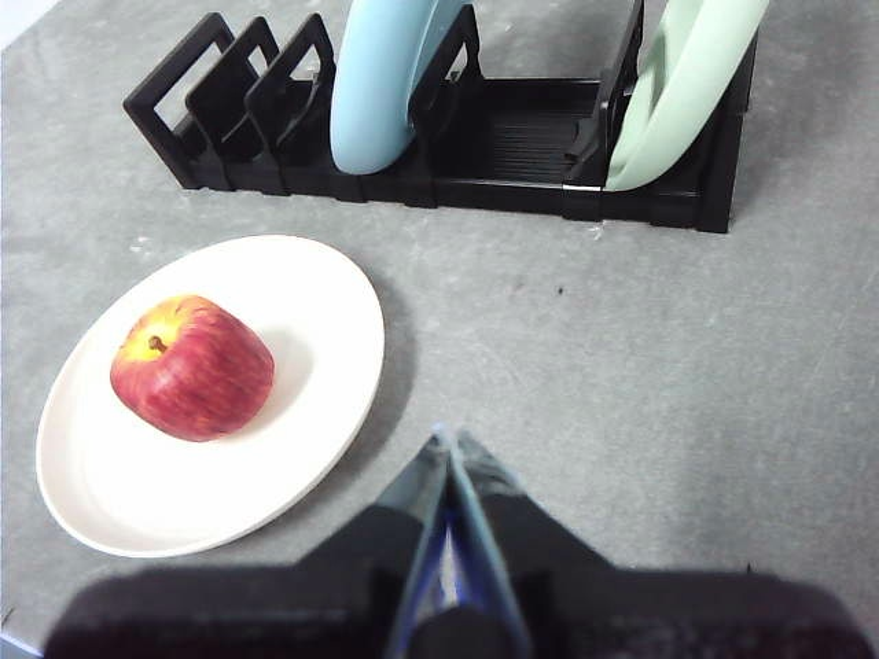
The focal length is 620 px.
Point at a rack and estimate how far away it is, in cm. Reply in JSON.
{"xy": [508, 144], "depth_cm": 42.5}
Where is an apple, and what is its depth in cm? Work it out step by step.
Location: (191, 367)
Edge pixels: (130, 329), (257, 413)
Size in the image = sqrt((257 - 130)^2 + (413 - 329)^2) = 152 px
True size: about 7.5 cm
Distance from the camera = focal length * true size / size in the image = 620 * 7.5 / 152 = 30.6 cm
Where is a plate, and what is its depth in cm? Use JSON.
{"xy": [316, 317], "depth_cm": 36.8}
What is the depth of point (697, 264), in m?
0.336
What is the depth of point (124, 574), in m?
0.309
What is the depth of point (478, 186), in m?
0.388
